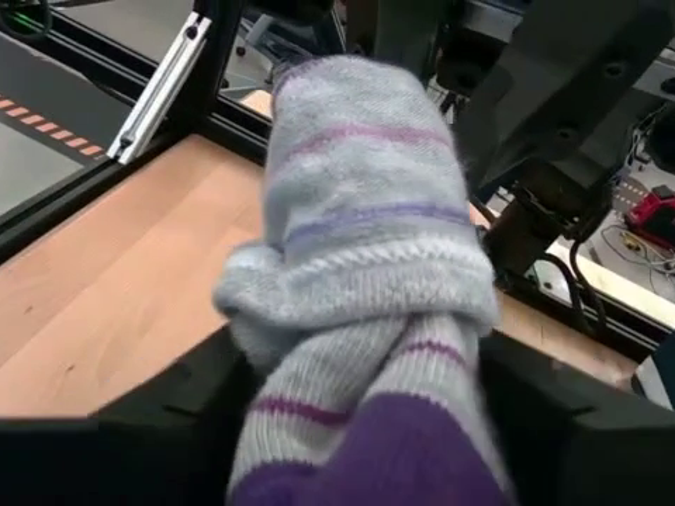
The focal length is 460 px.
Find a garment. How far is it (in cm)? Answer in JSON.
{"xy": [355, 295], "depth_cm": 6.5}
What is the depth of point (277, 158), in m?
0.08
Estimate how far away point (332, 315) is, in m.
0.07
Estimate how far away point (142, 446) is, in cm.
4.7
